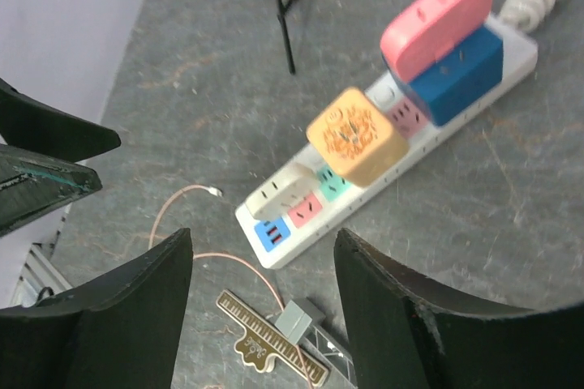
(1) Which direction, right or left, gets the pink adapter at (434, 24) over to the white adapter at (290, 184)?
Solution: left
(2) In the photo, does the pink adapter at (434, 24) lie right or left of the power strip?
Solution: right
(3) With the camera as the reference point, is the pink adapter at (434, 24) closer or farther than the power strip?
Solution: closer
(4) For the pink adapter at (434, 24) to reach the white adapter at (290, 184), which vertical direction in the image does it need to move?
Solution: down
